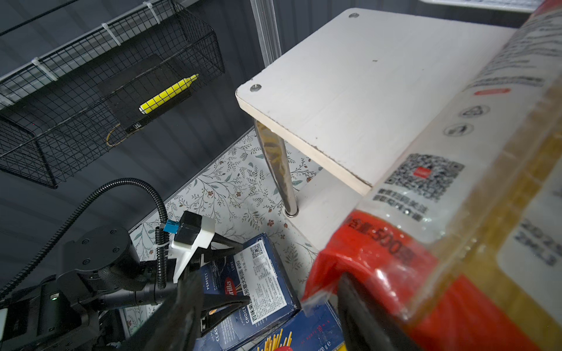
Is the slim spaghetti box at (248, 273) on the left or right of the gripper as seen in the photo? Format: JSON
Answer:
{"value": "left"}
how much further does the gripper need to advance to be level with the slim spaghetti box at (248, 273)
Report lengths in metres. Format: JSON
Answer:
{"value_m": 0.187}
